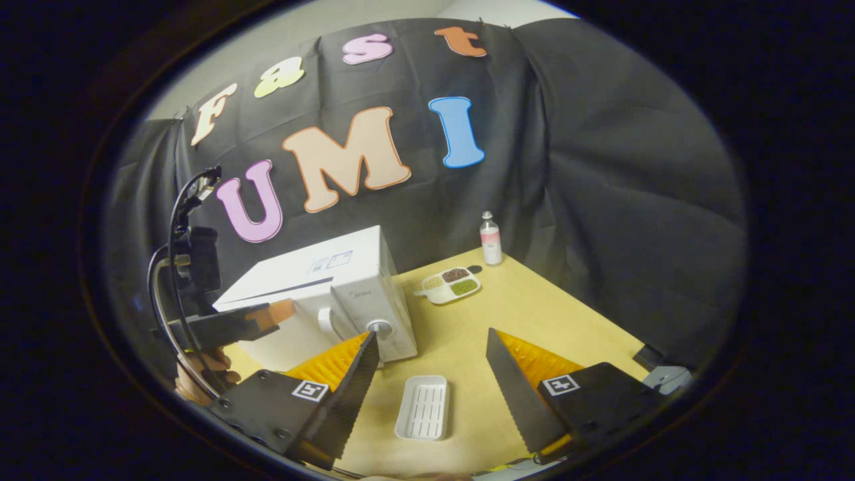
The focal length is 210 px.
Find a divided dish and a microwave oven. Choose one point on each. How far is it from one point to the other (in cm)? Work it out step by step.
Divided dish: at (449, 285), depth ≈ 62.2 cm
Microwave oven: at (320, 293), depth ≈ 29.2 cm
Gap across the image ≈ 23.1 cm
Depth gap = 62.2 − 29.2 = 33.0 cm
Straight-line distance = √(gap across the image² + depth gap²) = √(23.1² + 33.0²) = 40.3 cm
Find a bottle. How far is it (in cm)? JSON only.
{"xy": [491, 238], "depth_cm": 64.1}
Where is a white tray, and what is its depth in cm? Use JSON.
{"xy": [422, 407], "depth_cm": 25.7}
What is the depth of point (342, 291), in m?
0.31
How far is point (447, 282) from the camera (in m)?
0.64
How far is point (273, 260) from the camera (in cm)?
51.2
